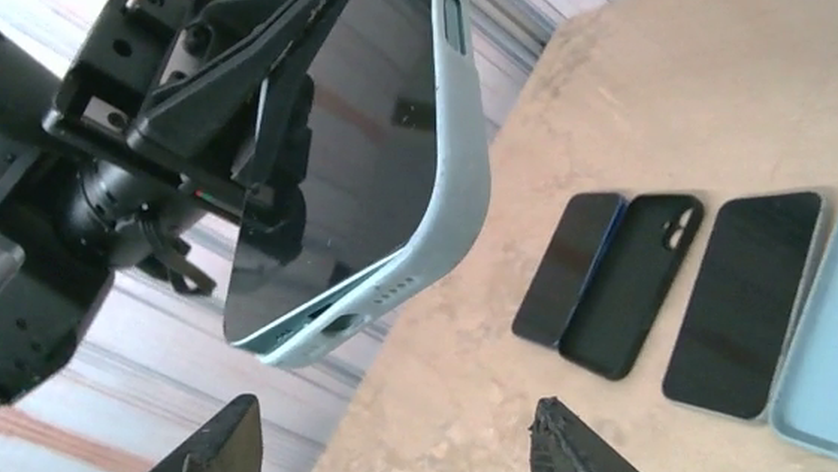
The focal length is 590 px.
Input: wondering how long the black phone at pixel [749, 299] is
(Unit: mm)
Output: Taking its longest dimension, the black phone at pixel [749, 299] measures about 145 millimeters.
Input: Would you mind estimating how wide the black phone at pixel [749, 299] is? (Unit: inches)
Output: Side to side, the width of the black phone at pixel [749, 299] is about 2.6 inches.
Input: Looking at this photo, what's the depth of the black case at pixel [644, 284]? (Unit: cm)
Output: Seen from the camera, the black case at pixel [644, 284] lies at a depth of 43.7 centimeters.
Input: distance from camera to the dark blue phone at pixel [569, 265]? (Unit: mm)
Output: The distance between the lens and the dark blue phone at pixel [569, 265] is 515 millimeters.
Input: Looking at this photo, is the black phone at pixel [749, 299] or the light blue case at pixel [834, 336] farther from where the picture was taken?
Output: Of the black phone at pixel [749, 299] and the light blue case at pixel [834, 336], the more remote from the camera is the black phone.
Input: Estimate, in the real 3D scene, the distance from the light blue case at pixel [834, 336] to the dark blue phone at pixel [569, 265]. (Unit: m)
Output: The straight-line distance between the light blue case at pixel [834, 336] and the dark blue phone at pixel [569, 265] is 0.222 meters.
